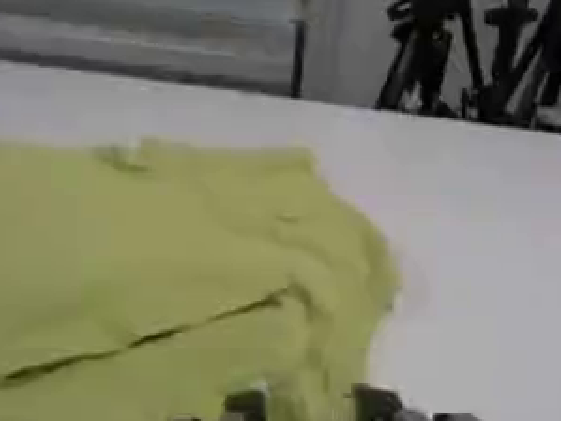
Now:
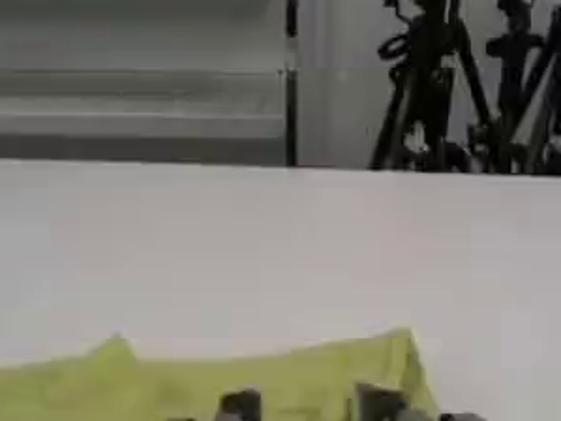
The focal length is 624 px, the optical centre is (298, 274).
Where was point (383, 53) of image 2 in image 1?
[392, 13]
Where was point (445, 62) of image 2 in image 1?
[446, 26]
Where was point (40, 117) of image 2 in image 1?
[65, 39]
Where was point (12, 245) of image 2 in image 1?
[52, 131]
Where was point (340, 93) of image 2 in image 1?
[348, 48]
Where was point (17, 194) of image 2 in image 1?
[54, 95]
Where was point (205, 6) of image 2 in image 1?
out of view
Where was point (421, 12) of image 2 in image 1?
out of view
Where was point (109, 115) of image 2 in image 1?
[130, 44]
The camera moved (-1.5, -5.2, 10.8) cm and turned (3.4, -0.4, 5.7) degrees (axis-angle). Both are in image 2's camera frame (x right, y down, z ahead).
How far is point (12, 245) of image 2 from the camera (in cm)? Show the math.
Same point in image 1: (52, 131)
Lens distortion: small
Corrected for the turn = (52, 131) rotated by (-3.4, 0.4, -5.7) degrees = (49, 194)
Parallax in y = 194 − 245 = -51 px
Pixels from centre = 194 − 274 = -80 px
Depth = (focal length × move down − pixels from centre × move ahead) ÷ parallax = (624 × (-5.2) − (-80) × 10.8) ÷ (-51) = (-3244.8 − (-864)) ÷ (-51) = -2380.8 ÷ (-51) = 46.7 cm
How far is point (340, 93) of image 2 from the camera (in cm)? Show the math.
Same point in image 1: (348, 48)
Lens distortion: small
Corrected for the turn = (348, 48) rotated by (-3.4, 0.4, -5.7) degrees = (331, 85)
Parallax in x = 331 − 340 = -9 px, too small to triangulate
Depth by eye ≈ 152.4 cm
